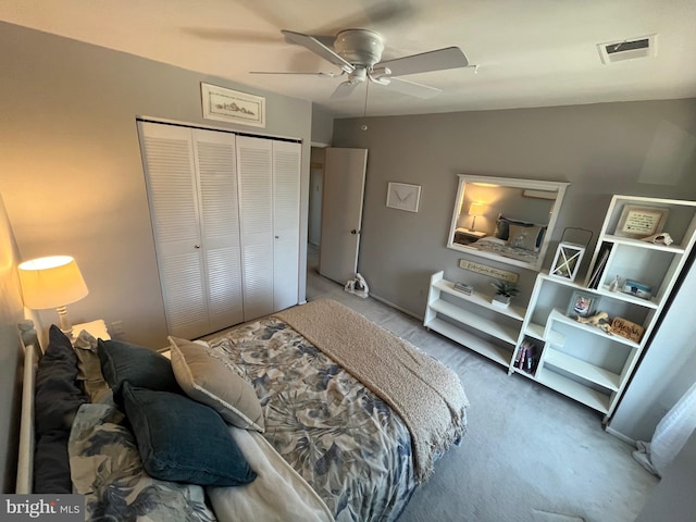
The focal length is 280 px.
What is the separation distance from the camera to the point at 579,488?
5.62ft

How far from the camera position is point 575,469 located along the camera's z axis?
6.01 feet

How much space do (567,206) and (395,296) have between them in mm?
2087

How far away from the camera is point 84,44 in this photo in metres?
1.75

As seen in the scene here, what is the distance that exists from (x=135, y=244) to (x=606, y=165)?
3713 mm

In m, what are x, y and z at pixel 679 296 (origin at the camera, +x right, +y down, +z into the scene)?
(2.09, 0.22, 1.77)

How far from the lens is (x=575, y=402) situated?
2.37 m

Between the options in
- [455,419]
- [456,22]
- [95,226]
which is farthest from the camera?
[95,226]

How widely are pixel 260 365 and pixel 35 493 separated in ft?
3.31

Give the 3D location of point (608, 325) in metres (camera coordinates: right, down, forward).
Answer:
(2.02, 0.50, 2.18)

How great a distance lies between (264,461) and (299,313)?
124cm

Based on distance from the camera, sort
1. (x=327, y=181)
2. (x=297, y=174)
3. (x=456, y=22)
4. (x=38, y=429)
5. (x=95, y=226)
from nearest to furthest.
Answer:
(x=38, y=429)
(x=456, y=22)
(x=95, y=226)
(x=297, y=174)
(x=327, y=181)

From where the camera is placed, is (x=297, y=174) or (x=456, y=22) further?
(x=297, y=174)

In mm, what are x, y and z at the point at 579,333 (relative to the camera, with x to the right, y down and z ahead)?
(2008, 628, 2432)

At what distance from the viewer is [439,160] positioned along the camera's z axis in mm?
3070

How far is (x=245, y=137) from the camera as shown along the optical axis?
2574 mm

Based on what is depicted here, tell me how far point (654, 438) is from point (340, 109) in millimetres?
3933

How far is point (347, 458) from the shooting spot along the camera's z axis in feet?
3.99

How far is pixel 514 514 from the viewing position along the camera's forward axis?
1562mm

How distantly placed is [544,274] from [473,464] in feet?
5.18

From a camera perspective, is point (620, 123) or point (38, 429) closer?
point (38, 429)

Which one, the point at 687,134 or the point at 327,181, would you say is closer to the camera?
the point at 687,134

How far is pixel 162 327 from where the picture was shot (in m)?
2.53
